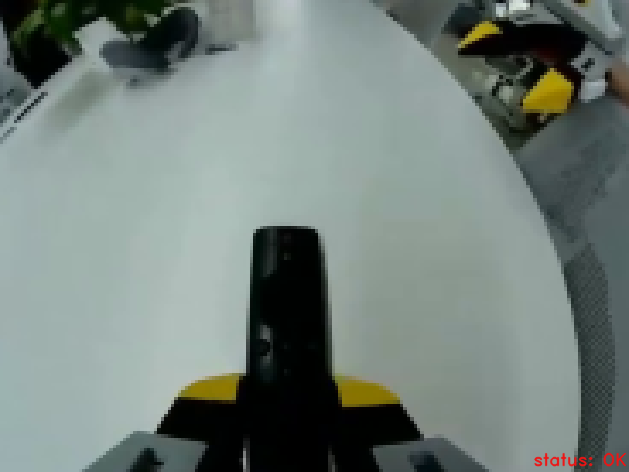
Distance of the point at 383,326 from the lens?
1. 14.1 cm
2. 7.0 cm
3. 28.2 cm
1.
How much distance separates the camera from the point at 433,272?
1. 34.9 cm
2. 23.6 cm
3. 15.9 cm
3.
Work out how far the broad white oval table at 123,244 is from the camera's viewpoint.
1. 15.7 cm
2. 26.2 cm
1.
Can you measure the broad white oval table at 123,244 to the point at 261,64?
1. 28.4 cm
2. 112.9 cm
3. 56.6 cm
1.
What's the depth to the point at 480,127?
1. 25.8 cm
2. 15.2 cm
1.
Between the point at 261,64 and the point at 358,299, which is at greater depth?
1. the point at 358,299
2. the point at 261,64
2.
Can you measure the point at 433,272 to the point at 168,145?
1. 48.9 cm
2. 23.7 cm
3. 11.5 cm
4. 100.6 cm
2.
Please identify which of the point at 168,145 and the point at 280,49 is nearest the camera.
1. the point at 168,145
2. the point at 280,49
1.
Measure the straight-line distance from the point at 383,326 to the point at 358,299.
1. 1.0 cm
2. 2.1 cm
2.
